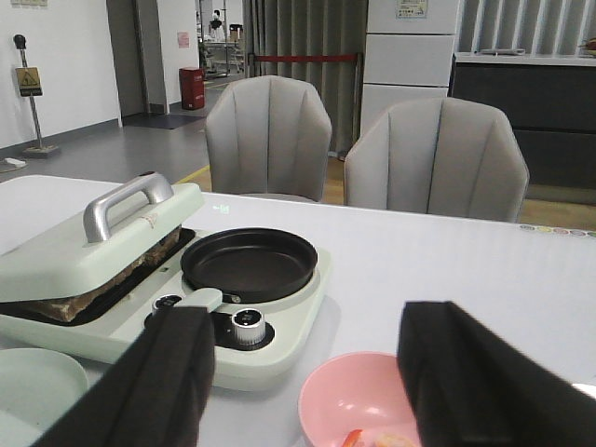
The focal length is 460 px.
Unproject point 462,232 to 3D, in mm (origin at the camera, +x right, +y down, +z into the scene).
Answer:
(300, 35, 829)

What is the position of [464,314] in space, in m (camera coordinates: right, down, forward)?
(0.035, 0.021, 0.095)

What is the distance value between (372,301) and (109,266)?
336 mm

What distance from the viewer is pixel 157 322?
9.5 centimetres

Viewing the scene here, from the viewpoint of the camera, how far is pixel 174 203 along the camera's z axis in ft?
1.861

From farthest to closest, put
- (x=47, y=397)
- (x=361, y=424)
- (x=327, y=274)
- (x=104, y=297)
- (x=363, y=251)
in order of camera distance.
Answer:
1. (x=363, y=251)
2. (x=327, y=274)
3. (x=104, y=297)
4. (x=47, y=397)
5. (x=361, y=424)

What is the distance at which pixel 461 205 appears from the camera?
1.285 meters

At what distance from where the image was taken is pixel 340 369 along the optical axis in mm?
413

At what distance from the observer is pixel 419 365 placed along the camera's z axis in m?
0.090

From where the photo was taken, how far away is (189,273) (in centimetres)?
52.6

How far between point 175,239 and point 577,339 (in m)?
0.519

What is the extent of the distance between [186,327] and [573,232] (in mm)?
907

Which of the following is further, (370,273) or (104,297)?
(370,273)

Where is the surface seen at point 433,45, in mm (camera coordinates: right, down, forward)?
(887, -1078, 2968)

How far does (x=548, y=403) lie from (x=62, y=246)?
0.503 m

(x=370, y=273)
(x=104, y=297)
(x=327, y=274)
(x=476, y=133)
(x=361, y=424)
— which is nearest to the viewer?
(x=361, y=424)

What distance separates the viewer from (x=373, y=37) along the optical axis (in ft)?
10.138

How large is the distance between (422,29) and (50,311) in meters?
2.986

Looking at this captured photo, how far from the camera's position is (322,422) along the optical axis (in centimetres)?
39.0

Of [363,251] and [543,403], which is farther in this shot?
[363,251]

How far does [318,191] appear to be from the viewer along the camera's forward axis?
1.798m

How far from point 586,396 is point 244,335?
38.1 cm
